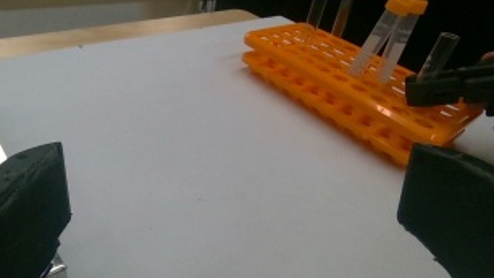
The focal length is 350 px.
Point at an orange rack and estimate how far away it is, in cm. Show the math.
Position in the image: (301, 57)
Edge pixels: (246, 35), (450, 142)
Span in pixels = √((450 − 246)² + (142 − 35)²) = 230 px
Real span ≈ 24.4 cm
Distance = focal length × real span ÷ span in pixels = 350 × 24.4 ÷ 230 = 37.1 cm
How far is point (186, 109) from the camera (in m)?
0.37
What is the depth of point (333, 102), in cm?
38.0
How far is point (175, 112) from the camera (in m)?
0.36
